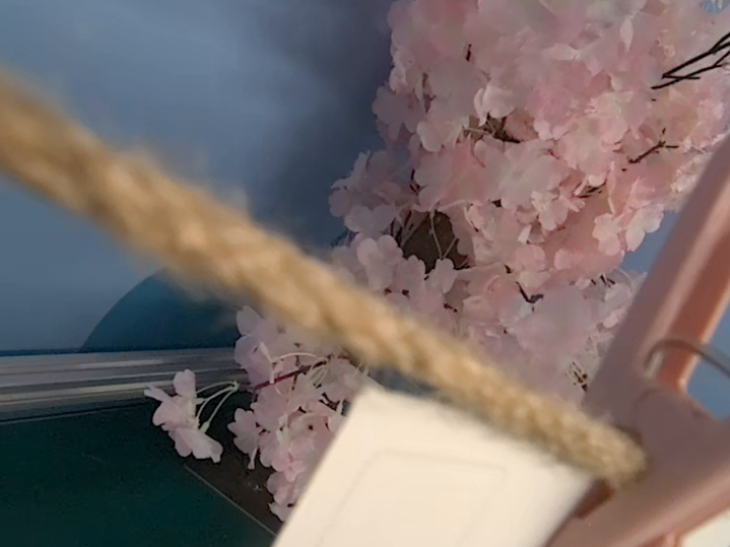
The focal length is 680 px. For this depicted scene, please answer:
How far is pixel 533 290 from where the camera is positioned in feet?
1.799

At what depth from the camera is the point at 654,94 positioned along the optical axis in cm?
50.0

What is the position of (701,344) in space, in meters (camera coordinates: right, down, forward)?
(0.053, 0.011, 0.111)

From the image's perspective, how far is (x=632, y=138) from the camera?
1.745 feet

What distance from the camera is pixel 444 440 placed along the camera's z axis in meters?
0.084

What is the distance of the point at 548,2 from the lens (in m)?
0.328

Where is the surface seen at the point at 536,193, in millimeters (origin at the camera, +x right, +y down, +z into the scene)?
(119, -50, 495)

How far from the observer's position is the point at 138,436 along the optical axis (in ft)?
2.080

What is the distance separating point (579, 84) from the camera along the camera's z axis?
0.415 m

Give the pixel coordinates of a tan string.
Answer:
(178, 222)

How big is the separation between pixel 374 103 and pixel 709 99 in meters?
0.250

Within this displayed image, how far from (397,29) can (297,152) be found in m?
0.153

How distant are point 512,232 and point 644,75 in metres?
0.129

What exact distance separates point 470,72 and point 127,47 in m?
0.219

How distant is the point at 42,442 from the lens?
1.855 ft
